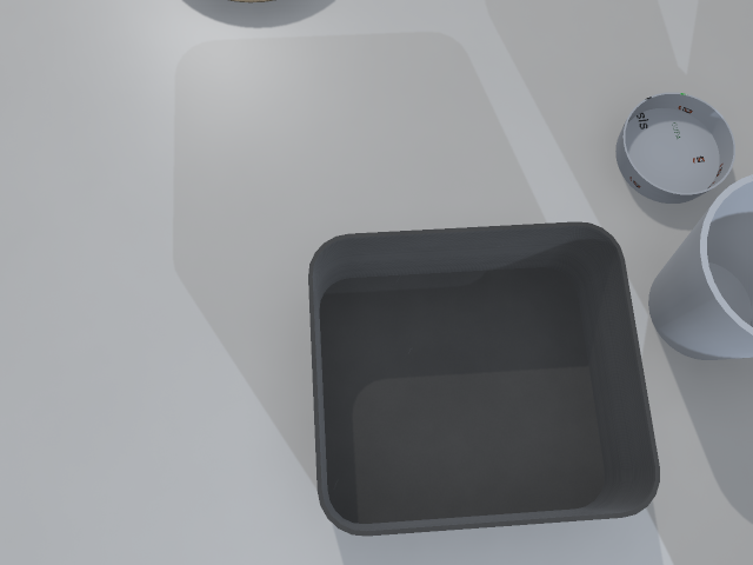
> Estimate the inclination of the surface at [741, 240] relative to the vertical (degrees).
8°
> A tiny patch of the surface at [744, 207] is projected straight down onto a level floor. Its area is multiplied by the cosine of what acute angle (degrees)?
82°
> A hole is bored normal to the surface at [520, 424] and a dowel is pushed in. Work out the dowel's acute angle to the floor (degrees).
90°
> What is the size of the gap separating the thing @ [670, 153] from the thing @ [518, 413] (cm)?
6.5 cm
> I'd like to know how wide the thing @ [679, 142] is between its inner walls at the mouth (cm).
6.2 cm
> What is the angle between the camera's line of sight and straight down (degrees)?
16°
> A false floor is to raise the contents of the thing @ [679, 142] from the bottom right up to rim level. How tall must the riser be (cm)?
1.3 cm
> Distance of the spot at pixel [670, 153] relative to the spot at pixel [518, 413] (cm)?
17.9 cm
